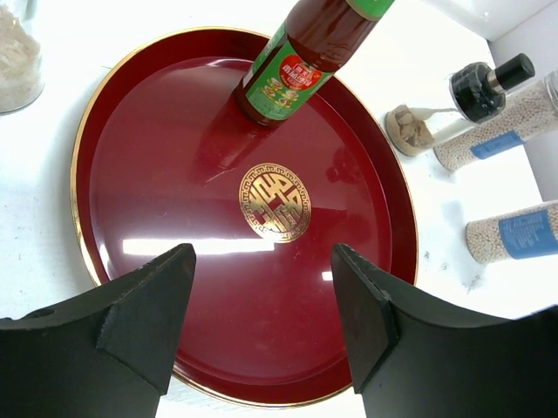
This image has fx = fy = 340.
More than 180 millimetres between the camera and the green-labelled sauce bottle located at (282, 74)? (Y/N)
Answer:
Y
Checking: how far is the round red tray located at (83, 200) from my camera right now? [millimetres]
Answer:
Close to 198 millimetres.
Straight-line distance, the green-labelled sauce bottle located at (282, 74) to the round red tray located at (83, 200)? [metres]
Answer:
~0.157 metres
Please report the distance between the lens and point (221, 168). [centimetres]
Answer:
Point (221, 168) sits about 26.9 centimetres away.
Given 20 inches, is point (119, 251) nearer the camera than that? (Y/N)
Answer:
Y
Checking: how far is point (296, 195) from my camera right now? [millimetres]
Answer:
Its depth is about 300 millimetres.
